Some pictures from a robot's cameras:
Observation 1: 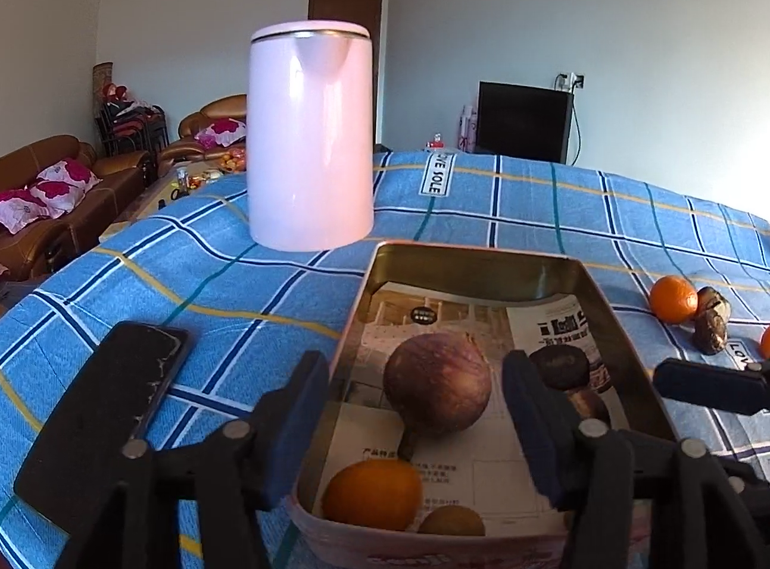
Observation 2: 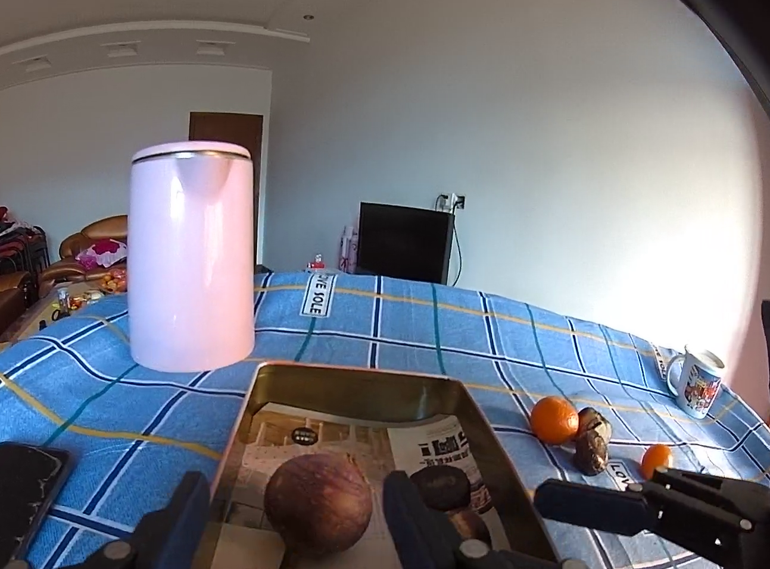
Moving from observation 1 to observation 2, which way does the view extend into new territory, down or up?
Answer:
Up.
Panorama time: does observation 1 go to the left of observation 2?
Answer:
Yes.
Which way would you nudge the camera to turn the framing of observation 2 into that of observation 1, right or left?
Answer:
Left.
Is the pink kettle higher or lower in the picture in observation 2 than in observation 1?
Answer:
Lower.
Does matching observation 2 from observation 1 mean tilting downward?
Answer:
No.
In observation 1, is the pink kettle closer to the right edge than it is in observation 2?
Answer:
Yes.
